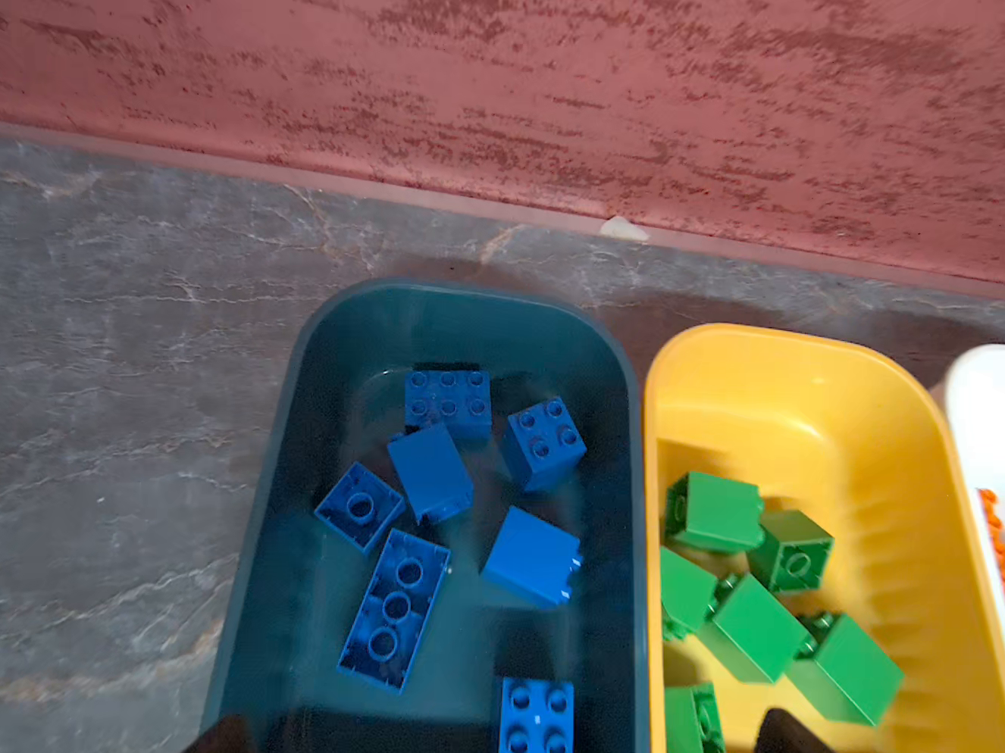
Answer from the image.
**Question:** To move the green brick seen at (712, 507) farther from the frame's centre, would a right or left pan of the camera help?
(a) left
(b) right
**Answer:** (a)

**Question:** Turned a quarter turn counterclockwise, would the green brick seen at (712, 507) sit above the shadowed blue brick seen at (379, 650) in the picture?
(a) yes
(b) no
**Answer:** (a)

